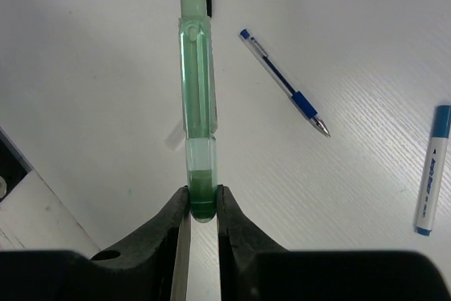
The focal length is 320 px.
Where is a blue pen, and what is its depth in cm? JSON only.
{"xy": [298, 99], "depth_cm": 31.2}
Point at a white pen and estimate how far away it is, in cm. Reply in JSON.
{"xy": [434, 165], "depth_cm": 28.8}
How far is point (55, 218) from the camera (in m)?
0.375
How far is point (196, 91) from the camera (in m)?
0.123
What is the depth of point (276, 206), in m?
0.325
